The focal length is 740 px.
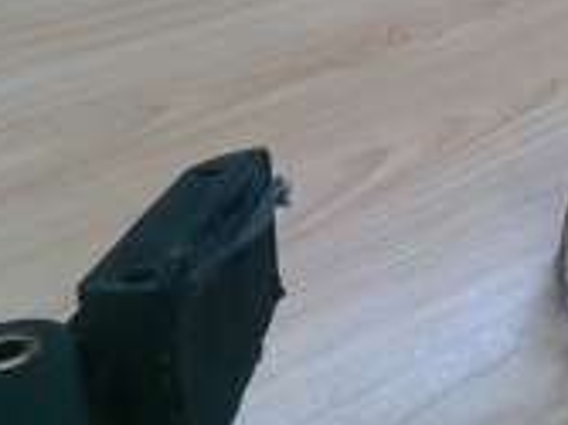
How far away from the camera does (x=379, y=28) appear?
32.6cm

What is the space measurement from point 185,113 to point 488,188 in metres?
0.12

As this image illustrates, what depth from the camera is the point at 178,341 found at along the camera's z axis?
0.07 metres

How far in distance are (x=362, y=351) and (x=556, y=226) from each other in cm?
8.4

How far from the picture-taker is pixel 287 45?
32.5cm

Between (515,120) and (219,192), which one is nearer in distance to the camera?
(219,192)

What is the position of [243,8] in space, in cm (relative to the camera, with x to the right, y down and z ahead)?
(-1.8, -9.4, 34.2)

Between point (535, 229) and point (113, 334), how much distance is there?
211mm

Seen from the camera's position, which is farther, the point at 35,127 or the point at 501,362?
the point at 35,127

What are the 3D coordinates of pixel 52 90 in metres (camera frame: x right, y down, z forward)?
(-0.091, -0.050, 0.320)

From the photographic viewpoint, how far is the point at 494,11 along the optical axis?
32.8 centimetres

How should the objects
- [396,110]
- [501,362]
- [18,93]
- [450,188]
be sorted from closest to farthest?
[501,362] < [450,188] < [396,110] < [18,93]

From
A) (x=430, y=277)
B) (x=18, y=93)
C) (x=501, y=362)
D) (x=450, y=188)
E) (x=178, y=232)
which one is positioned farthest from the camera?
(x=18, y=93)

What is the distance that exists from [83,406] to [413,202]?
215mm

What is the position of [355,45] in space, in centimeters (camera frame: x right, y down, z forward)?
(3.2, -7.3, 32.1)

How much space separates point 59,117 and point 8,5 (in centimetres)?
8.1

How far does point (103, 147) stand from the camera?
0.980 ft

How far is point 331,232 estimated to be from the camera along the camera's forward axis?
264 mm

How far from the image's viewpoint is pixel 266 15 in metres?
0.34

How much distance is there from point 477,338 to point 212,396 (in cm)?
16.9

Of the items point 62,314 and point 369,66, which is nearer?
point 62,314

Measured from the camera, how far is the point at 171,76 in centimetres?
31.9

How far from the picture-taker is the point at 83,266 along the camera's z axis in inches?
10.47
